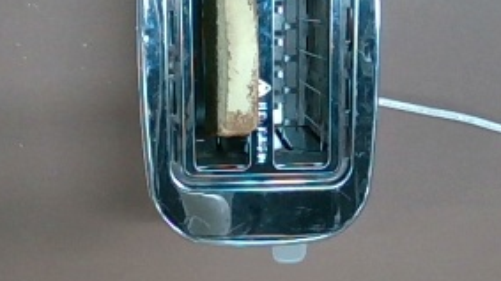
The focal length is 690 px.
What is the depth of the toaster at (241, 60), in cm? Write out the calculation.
Real size ≈ 15.5 cm
Edge pixels: (138, 60), (377, 60)
Size in pixels = 377 − 138 = 239 px
Depth = focal length × real size / size in pixels = 690 × 15.5 / 239 = 44.7 cm
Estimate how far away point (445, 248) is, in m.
0.65
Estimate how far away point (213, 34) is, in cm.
44.0
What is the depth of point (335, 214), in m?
0.46
